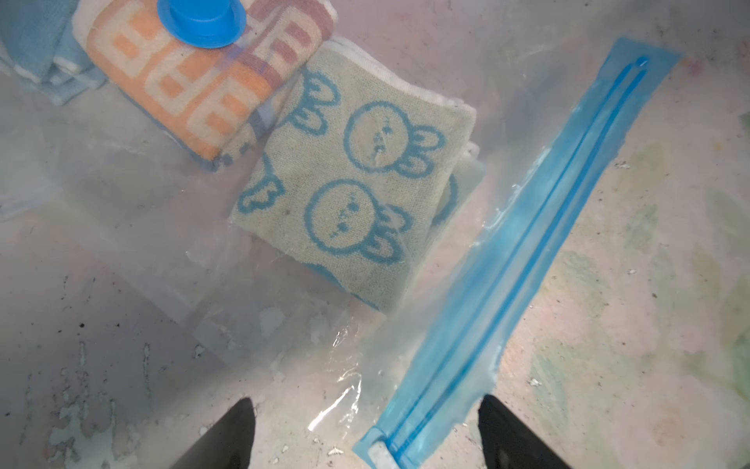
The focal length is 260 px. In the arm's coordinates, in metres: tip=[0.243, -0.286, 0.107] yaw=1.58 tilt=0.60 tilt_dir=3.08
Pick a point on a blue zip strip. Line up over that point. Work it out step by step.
Blue zip strip: at (528, 243)
Going straight down, the gripper lands at: (360, 343)
Gap right in the image: about 0.127 m
Gap up in the image: about 0.068 m
Image right, in the arm's axes = (cos(yaw), sin(yaw)) = (cos(1.58), sin(1.58)) = (-0.009, 1.000)
Image up, in the arm's axes = (-sin(yaw), cos(yaw)) = (-1.000, -0.009)
Move = gap right * image right + gap up * image up = 0.127 * (-0.009, 1.000) + 0.068 * (-1.000, -0.009) = (-0.069, 0.126) m
Goal = tip + move = (0.243, -0.286) + (-0.069, 0.126) = (0.174, -0.160) m
Distance to move = sqrt((-0.069)^2 + 0.126^2) = 0.144 m
Already lined up (within 0.02 m)? 0.144 >= 0.02, so no
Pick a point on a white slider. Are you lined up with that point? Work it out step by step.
White slider: at (381, 452)
Going straight down, the gripper lands at: (360, 343)
Gap right in the image: about 0.015 m
Gap up in the image: about -0.069 m
Image right, in the arm's axes = (cos(yaw), sin(yaw)) = (cos(1.58), sin(1.58)) = (-0.009, 1.000)
Image up, in the arm's axes = (-sin(yaw), cos(yaw)) = (-1.000, -0.009)
Move = gap right * image right + gap up * image up = 0.015 * (-0.009, 1.000) + (-0.069) * (-1.000, -0.009) = (0.069, 0.016) m
Goal = tip + move = (0.243, -0.286) + (0.069, 0.016) = (0.312, -0.270) m
Distance to move = sqrt(0.069^2 + 0.016^2) = 0.071 m
Lined up (within 0.02 m)? 0.071 >= 0.02, so no
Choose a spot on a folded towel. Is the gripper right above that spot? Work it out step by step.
Folded towel: at (352, 178)
Going straight down, the gripper lands at: (360, 343)
Gap right in the image: about -0.006 m
Gap up in the image: about 0.109 m
Image right, in the arm's axes = (cos(yaw), sin(yaw)) = (cos(1.58), sin(1.58)) = (-0.009, 1.000)
Image up, in the arm's axes = (-sin(yaw), cos(yaw)) = (-1.000, -0.009)
Move = gap right * image right + gap up * image up = -0.006 * (-0.009, 1.000) + 0.109 * (-1.000, -0.009) = (-0.109, -0.007) m
Goal = tip + move = (0.243, -0.286) + (-0.109, -0.007) = (0.134, -0.293) m
Distance to move = sqrt((-0.109)^2 + (-0.007)^2) = 0.109 m
Lined up (within 0.02 m)? 0.109 >= 0.02, so no
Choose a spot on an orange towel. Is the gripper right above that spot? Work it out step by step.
Orange towel: at (182, 92)
Going straight down, the gripper lands at: (360, 343)
Gap right in the image: about -0.123 m
Gap up in the image: about 0.162 m
Image right, in the arm's axes = (cos(yaw), sin(yaw)) = (cos(1.58), sin(1.58)) = (-0.009, 1.000)
Image up, in the arm's axes = (-sin(yaw), cos(yaw)) = (-1.000, -0.009)
Move = gap right * image right + gap up * image up = -0.123 * (-0.009, 1.000) + 0.162 * (-1.000, -0.009) = (-0.161, -0.124) m
Goal = tip + move = (0.243, -0.286) + (-0.161, -0.124) = (0.082, -0.410) m
Distance to move = sqrt((-0.161)^2 + (-0.124)^2) = 0.203 m
Lined up (within 0.02 m)? 0.203 >= 0.02, so no
